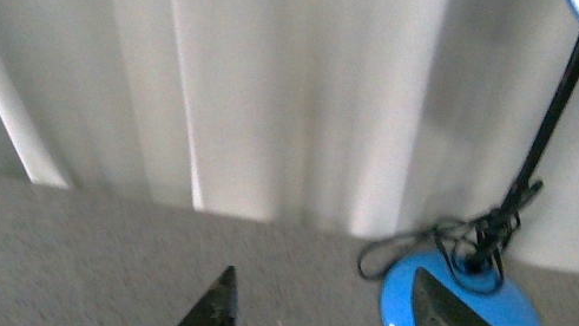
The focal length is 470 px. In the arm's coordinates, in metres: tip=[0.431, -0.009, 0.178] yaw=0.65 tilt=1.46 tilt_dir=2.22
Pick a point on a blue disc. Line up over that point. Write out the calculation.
Blue disc: pixel (507, 308)
Spot straight below the gripper: below the image
Gap right in the image ≈ 0.190 m
Gap up in the image ≈ 0.184 m
Image right, in the arm's axes = (cos(yaw), sin(yaw)) = (cos(0.65), sin(0.65)) = (0.796, 0.605)
Image up, in the arm's axes = (-sin(yaw), cos(yaw)) = (-0.605, 0.796)
Move = gap right × image right + gap up × image up = 0.190 × (0.796, 0.605) + 0.184 × (-0.605, 0.796) = (0.040, 0.261) m
New position = tip + move = (0.431, -0.009) + (0.040, 0.261) = (0.471, 0.252) m
Distance to move = √(0.040² + 0.261²) = 0.264 m
Lined up before moving (within 0.02 m)? 0.264 ≥ 0.02, so no
